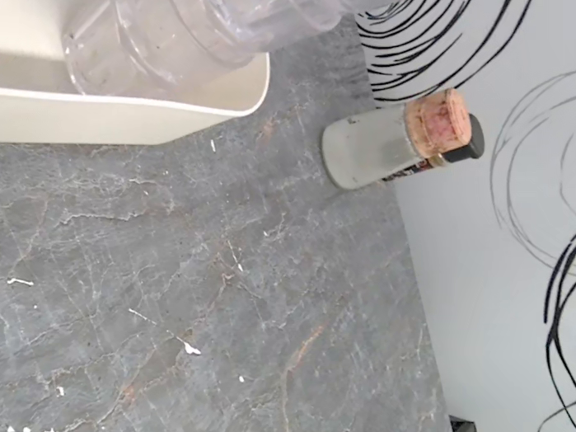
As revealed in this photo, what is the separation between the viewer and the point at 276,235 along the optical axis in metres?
0.482

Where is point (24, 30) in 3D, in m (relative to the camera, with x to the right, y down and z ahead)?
(-0.148, -0.101, 0.293)

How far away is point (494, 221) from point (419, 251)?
85mm

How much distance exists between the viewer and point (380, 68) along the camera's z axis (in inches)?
31.05

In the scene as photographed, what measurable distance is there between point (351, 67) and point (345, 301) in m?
0.272

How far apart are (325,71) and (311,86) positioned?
1.59 inches

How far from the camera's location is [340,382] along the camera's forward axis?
0.517 meters

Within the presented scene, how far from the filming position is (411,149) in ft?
1.827

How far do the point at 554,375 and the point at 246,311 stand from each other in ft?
1.434

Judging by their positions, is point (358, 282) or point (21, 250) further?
point (358, 282)

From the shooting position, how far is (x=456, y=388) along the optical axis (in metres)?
0.761

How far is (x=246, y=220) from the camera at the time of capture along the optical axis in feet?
1.472

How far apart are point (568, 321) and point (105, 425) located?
568 millimetres

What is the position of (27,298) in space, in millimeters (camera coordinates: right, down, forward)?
(-132, 40, 260)

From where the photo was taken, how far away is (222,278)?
1.334ft

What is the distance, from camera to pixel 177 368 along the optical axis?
34.6cm

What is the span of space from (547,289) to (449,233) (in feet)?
0.359

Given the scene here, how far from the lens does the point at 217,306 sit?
1.295 feet

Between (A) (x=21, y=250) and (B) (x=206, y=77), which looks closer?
(A) (x=21, y=250)

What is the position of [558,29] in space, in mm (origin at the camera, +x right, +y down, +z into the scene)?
(261, -178, 708)

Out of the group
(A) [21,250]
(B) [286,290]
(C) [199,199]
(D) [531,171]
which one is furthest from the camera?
(D) [531,171]

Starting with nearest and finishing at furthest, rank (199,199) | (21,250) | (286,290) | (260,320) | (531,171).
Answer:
(21,250) → (199,199) → (260,320) → (286,290) → (531,171)

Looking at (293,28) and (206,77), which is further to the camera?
(206,77)
